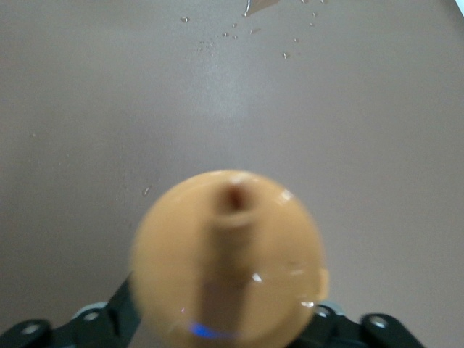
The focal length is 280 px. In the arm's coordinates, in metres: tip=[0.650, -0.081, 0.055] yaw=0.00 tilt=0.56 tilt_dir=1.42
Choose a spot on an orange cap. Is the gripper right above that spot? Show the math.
Orange cap: at (228, 254)
Spot straight below the gripper: (215, 277)
Error right in the picture ≈ 0.007 m
Error up in the picture ≈ 0.010 m
Picture right, in the arm's axes = (cos(yaw), sin(yaw)) = (cos(0.00), sin(0.00)) = (1.000, 0.000)
Picture up, in the arm's axes = (-sin(yaw), cos(yaw)) = (0.000, 1.000)
Move = error right × picture right + error up × picture up = 0.007 × (1.000, 0.000) + 0.010 × (0.000, 1.000) = (0.007, 0.010) m
Target = tip + move = (0.650, -0.081) + (0.007, 0.010) = (0.657, -0.071) m
Distance to move = √(0.007² + 0.010²) = 0.012 m
Lined up (within 0.02 m)? 0.012 < 0.02, so yes
